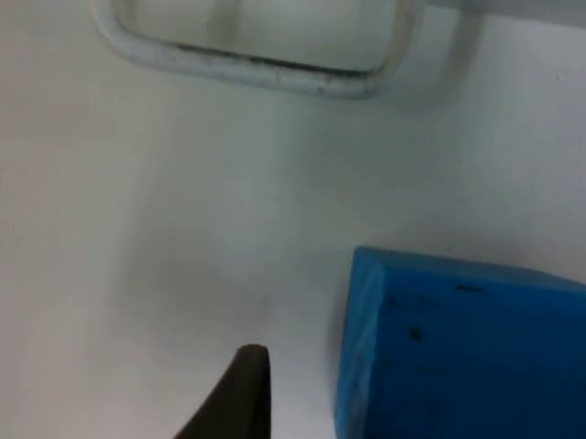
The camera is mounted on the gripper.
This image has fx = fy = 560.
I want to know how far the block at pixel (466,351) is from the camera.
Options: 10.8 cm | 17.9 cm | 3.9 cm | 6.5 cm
10.8 cm
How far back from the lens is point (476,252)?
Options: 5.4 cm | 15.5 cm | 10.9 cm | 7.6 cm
15.5 cm
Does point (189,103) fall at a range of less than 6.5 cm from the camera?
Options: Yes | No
No
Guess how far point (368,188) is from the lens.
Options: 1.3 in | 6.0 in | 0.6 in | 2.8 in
6.0 in
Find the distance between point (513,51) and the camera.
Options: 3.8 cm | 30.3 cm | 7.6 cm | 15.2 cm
15.2 cm
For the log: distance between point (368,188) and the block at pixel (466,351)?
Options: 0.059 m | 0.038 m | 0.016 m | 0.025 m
0.059 m
